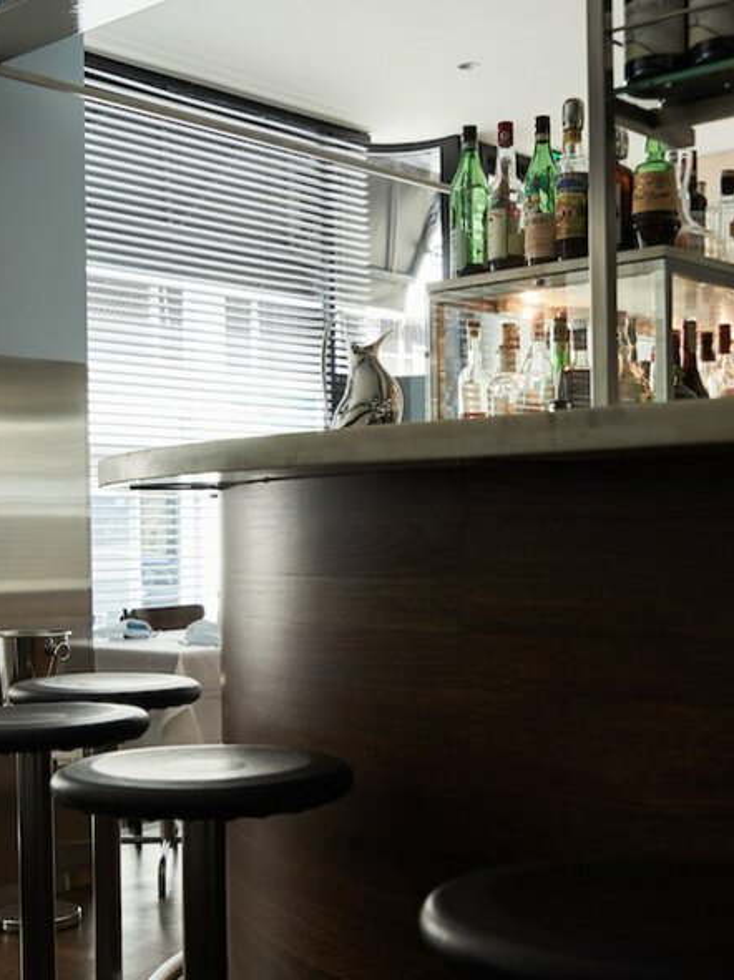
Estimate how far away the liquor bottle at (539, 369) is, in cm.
347.7
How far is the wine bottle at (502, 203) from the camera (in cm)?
323.0
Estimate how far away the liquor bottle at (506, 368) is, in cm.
327.1
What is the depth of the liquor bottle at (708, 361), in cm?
394.5
